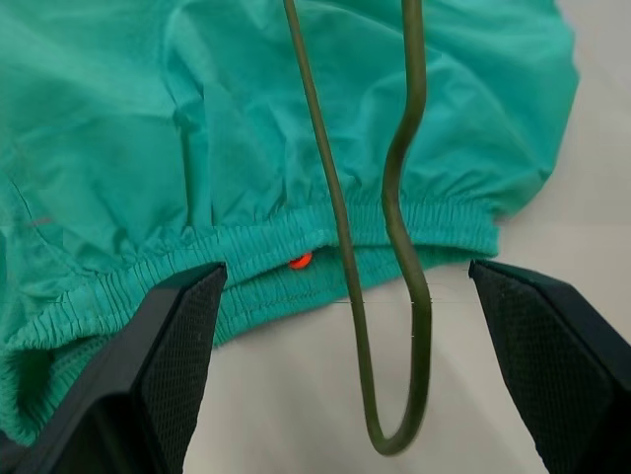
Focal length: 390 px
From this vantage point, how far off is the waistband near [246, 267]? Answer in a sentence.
I'd say 14.2 cm.

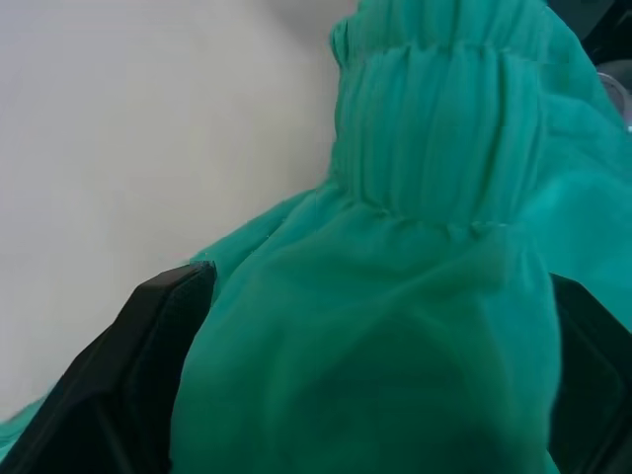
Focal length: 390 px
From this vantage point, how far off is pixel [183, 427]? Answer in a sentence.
I'd say 7.7 cm.

